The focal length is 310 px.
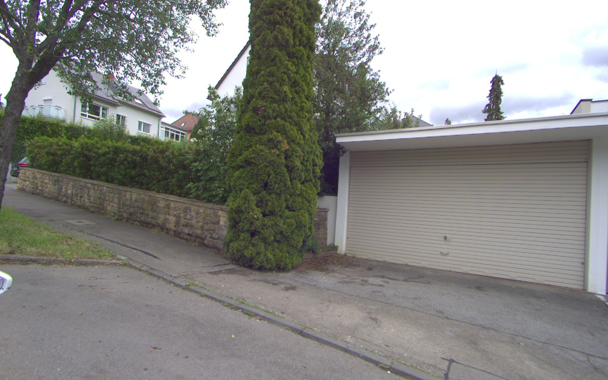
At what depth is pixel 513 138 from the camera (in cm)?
674

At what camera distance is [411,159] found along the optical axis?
8.36 metres

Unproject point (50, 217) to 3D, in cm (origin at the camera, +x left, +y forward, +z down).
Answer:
(683, 837, 49)

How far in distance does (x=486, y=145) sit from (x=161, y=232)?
8.26 metres

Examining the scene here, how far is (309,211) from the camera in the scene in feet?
21.4

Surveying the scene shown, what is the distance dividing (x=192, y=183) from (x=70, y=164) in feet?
22.6

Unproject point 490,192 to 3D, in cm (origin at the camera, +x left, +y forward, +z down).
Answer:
(-440, 740, -15)

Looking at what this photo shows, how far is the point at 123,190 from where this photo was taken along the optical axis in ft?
29.4

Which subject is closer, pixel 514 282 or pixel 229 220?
pixel 229 220

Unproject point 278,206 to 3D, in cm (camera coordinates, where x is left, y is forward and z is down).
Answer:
(52, 606, 16)

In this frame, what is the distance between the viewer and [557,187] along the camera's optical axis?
6.78 metres

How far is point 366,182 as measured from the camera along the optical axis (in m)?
9.04

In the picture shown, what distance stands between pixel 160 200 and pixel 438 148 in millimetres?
7263

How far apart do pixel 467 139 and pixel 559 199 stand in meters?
2.28

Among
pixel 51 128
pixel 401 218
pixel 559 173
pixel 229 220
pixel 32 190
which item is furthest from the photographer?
pixel 51 128

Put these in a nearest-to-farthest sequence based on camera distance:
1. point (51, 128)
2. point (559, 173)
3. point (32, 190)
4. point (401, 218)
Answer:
point (559, 173) → point (401, 218) → point (32, 190) → point (51, 128)

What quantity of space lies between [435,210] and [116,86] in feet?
28.2

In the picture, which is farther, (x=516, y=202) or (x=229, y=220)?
(x=516, y=202)

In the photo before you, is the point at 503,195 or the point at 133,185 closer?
the point at 503,195

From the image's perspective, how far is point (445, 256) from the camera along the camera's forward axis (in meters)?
7.86

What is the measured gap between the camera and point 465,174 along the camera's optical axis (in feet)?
25.3

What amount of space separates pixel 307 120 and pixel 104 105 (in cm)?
3673

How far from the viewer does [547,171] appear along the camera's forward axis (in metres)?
6.88
